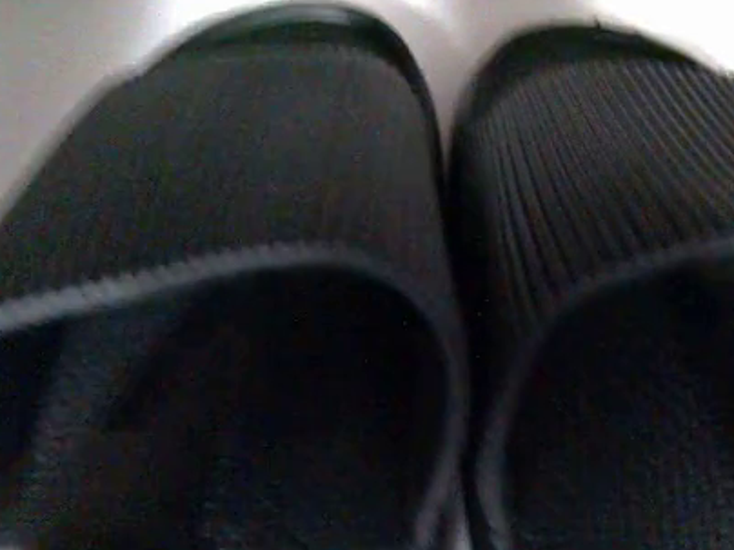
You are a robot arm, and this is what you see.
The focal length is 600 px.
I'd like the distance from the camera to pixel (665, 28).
Depth: 0.219 meters.
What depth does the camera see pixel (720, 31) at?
About 0.213 meters from the camera.
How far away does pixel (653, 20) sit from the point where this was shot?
Its depth is about 0.221 meters.
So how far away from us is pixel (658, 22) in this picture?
Close to 0.220 meters.
